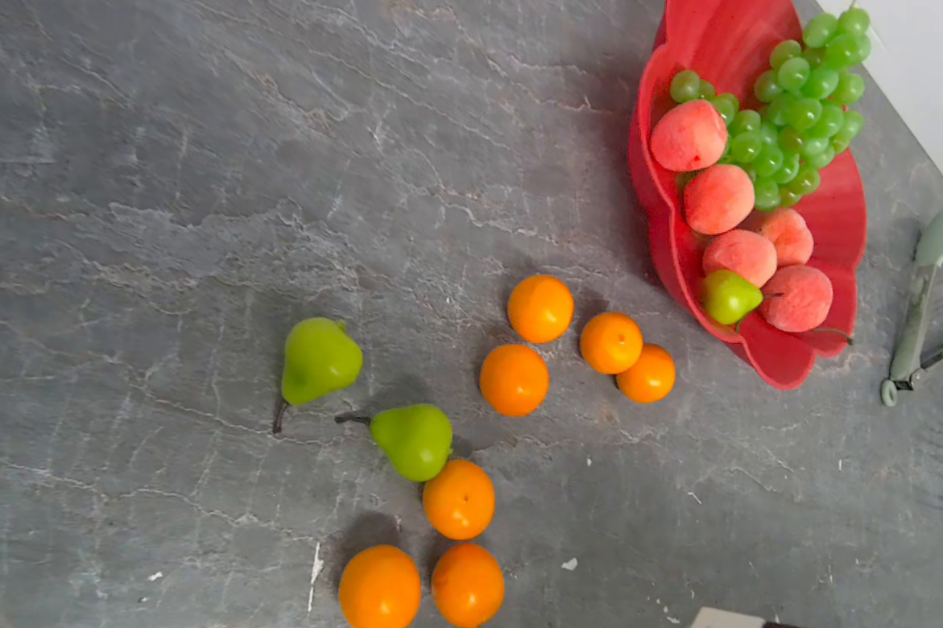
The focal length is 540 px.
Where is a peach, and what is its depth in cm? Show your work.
Location: (689, 135)
Endpoints: (673, 107), (703, 167)
Size in pixels = √((703 − 673)² + (167 − 107)²) = 67 px
True size ≈ 3.9 cm
Distance = focal length × true size ÷ size in pixels = 540 × 3.9 ÷ 67 = 31.4 cm
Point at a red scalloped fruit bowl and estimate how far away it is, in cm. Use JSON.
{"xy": [727, 18], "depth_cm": 36.3}
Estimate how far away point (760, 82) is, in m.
0.374
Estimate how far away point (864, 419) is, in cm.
49.7
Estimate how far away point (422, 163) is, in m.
0.266
